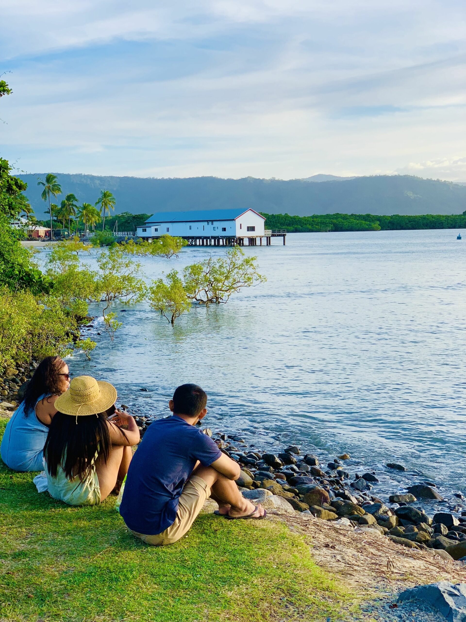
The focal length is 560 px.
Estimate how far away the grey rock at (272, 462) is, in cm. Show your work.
Edges: (262, 454), (282, 466)
Physical size ≈ 39.4 cm
Size in pixels = √((282 - 262)² + (466 - 454)²) = 23 px
Depth = focal length × physical size / size in pixels = 560 × 39.4 / 23 = 959.3 cm
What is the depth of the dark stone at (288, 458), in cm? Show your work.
Edges: (278, 453), (296, 463)
Physical size ≈ 35.3 cm
Size in pixels = √((296 - 278)² + (463 - 453)²) = 21 px
Depth = focal length × physical size / size in pixels = 560 × 35.3 / 21 = 941.3 cm
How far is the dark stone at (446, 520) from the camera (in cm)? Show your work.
Edges: (434, 515), (459, 523)
Physical size ≈ 34.6 cm
Size in pixels = √((459 - 434)² + (523 - 515)²) = 26 px
Depth = focal length × physical size / size in pixels = 560 × 34.6 / 26 = 745.2 cm
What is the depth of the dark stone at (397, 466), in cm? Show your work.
Edges: (386, 464), (406, 470)
Physical size ≈ 36.8 cm
Size in pixels = √((406 - 386)² + (470 - 464)²) = 21 px
Depth = focal length × physical size / size in pixels = 560 × 36.8 / 21 = 981.3 cm
